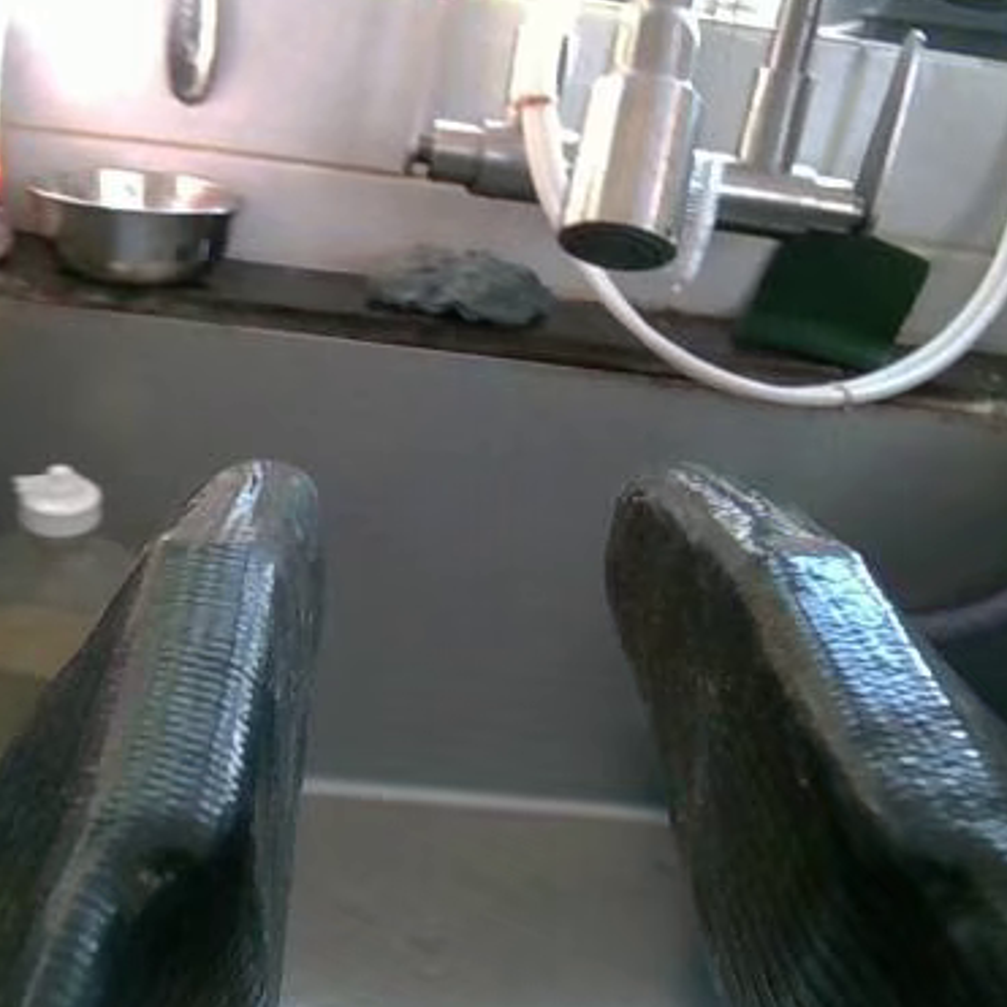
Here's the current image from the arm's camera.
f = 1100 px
If the arm reached for the image centre instead of the bottle near [36, 593], which way would it need to shift to reach the bottle near [36, 593], left or right?
left
In a horizontally flipped, selfie-style version of this photo, is the bottle near [36, 593] on the right or left?
right
